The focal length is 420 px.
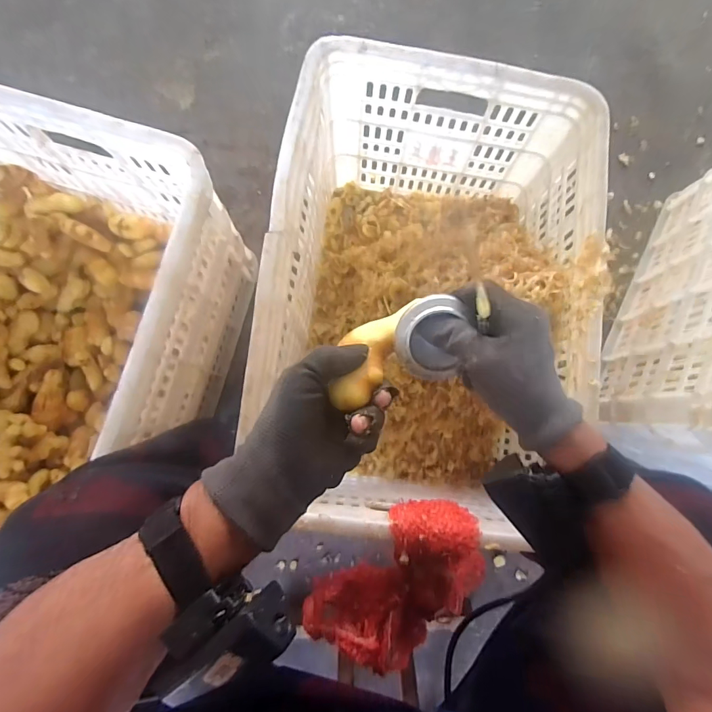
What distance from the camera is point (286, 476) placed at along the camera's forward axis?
25.5 centimetres

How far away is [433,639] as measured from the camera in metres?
0.639

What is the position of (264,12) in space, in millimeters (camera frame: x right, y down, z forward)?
(-165, -641, 791)

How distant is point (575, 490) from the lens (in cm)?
25.6

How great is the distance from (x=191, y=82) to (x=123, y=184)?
0.336 meters

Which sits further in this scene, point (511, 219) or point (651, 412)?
point (511, 219)

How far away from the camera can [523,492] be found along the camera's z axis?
0.264 m

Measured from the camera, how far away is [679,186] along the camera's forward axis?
753 mm

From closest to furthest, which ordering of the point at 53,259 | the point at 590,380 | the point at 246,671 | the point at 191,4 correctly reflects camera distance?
1. the point at 246,671
2. the point at 590,380
3. the point at 53,259
4. the point at 191,4

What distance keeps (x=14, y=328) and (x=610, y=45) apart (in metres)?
1.170

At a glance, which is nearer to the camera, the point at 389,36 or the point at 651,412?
the point at 651,412

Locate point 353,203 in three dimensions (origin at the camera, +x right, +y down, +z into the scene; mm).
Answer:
(0, -267, 732)

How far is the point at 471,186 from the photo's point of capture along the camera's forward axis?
0.676 metres

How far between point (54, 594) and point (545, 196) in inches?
26.05

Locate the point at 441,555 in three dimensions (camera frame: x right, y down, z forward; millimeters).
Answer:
(84, 190, 394)

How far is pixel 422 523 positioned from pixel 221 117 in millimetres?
763

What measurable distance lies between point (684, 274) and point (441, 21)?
66.9 cm

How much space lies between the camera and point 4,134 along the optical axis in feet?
1.696

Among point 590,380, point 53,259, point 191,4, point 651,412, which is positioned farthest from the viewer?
point 191,4

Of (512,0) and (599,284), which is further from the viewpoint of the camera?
(512,0)

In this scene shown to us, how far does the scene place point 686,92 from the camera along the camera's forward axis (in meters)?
0.787

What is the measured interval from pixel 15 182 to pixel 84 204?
0.077 meters

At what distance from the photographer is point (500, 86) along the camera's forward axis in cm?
47.9
